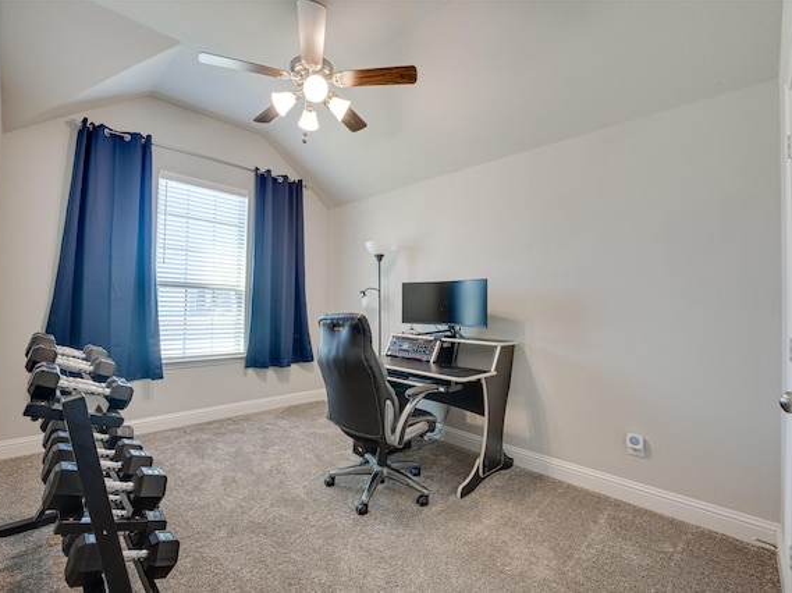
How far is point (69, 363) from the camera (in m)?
1.579
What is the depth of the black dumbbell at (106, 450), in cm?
137.1
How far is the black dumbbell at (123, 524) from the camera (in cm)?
117.3
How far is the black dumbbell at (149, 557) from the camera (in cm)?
107.8
